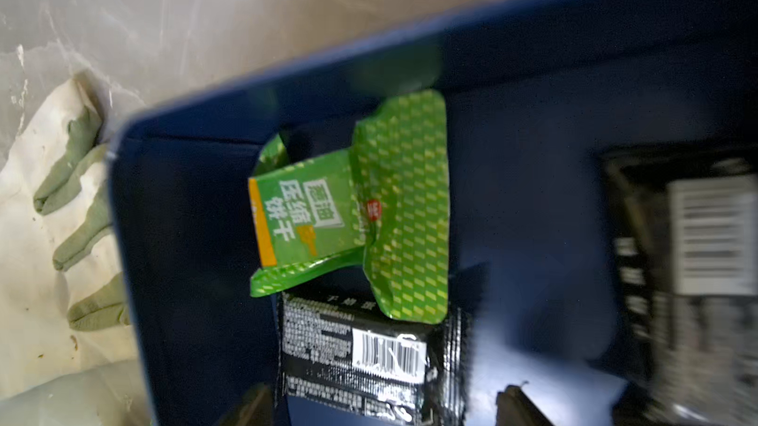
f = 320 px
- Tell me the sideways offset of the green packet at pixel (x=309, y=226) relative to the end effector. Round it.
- left by 2 cm
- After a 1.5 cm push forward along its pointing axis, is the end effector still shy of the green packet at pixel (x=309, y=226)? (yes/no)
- yes
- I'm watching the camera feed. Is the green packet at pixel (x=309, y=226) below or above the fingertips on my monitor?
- above
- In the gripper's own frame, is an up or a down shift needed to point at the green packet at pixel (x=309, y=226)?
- up
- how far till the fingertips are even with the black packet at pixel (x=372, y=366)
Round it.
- 2 cm
